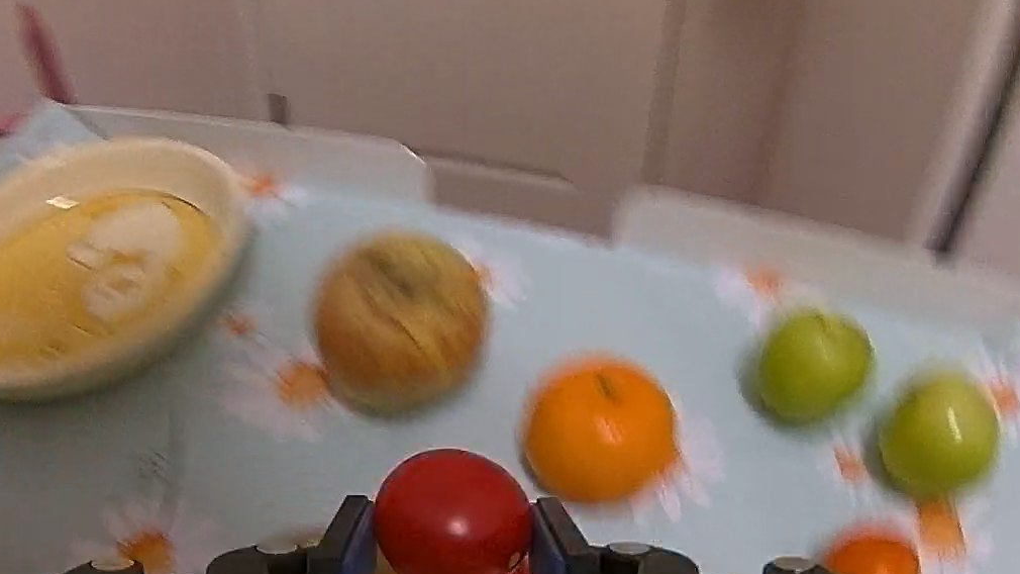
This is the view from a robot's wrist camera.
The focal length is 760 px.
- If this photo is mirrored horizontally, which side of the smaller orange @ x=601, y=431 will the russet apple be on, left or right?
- Right.
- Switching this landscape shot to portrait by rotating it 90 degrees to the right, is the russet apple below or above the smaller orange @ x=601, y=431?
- Above.
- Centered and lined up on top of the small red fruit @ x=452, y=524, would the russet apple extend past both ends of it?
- Yes.
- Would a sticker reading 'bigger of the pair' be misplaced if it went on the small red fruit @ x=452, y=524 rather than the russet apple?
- Yes.
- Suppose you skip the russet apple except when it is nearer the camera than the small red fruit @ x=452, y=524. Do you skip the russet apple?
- Yes.
